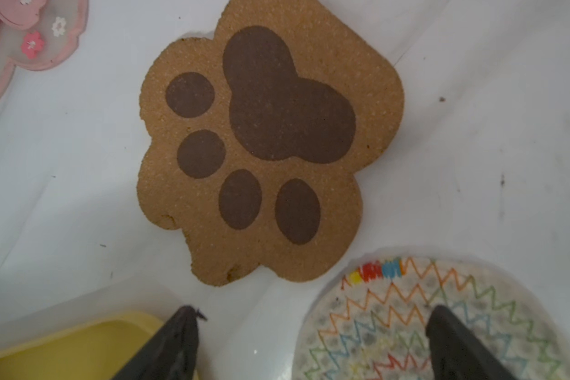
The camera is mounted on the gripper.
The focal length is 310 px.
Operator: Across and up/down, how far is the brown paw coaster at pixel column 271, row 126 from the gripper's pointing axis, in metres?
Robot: Left 0.015m, up 0.035m
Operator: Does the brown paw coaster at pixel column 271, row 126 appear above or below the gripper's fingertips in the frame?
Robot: Above
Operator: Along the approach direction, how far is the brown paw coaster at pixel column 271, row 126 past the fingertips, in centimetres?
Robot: ~6.2cm
